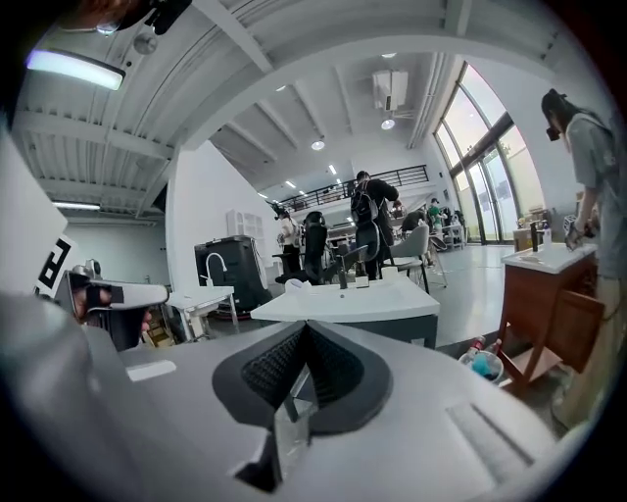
How far apart, point to point, are the spot at (390, 321) and the spot at (357, 139) in cm? 750 cm
Let me know the depth of the spot at (314, 229). In cm, please. 154 cm
Quick one: the spot at (390, 321) or the spot at (214, 127), which is farther out from the camera? the spot at (214, 127)
For this image, determine the depth of the spot at (388, 197). In cm, please. 154 cm
Distance between the spot at (314, 229) and the spot at (390, 232) please
In cm, please. 87 cm
Find the depth of the spot at (390, 232). In cm, please. 158 cm
How far is the spot at (214, 127) to the spot at (388, 197) in cm? 222 cm
